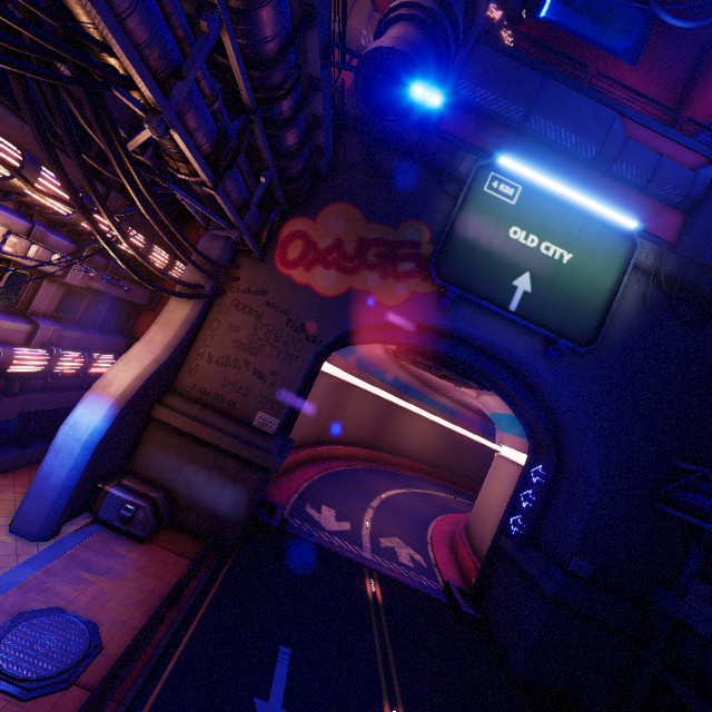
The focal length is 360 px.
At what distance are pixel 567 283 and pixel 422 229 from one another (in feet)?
21.0

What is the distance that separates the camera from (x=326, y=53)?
9211 millimetres

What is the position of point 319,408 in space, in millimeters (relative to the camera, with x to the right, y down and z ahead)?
(-3041, 4444, 29938)

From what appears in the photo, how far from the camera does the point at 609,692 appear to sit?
14.2 meters

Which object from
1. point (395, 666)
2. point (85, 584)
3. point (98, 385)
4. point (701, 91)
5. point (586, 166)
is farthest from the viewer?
point (701, 91)

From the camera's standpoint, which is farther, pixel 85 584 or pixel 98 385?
pixel 98 385

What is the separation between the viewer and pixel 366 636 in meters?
12.8

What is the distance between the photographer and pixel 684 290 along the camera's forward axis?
15.6m

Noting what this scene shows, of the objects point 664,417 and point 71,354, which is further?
point 664,417

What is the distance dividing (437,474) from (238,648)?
46.8 m

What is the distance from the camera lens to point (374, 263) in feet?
49.0

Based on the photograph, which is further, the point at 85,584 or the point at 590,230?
the point at 590,230

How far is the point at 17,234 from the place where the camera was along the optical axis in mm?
8781

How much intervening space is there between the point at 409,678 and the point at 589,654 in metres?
8.01

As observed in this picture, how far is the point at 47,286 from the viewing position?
1103 centimetres

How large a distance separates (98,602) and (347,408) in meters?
27.8

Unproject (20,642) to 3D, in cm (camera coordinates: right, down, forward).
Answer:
(-696, 594, 739)

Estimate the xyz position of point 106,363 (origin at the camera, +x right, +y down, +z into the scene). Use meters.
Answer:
(-9.75, 0.28, 13.90)

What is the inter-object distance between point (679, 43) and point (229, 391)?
138 feet

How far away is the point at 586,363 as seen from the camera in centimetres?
1523

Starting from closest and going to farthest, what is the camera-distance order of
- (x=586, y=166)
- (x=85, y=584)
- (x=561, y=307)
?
(x=85, y=584) → (x=561, y=307) → (x=586, y=166)

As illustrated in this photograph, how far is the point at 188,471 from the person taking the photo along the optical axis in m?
13.7

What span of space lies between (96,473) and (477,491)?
55.4m
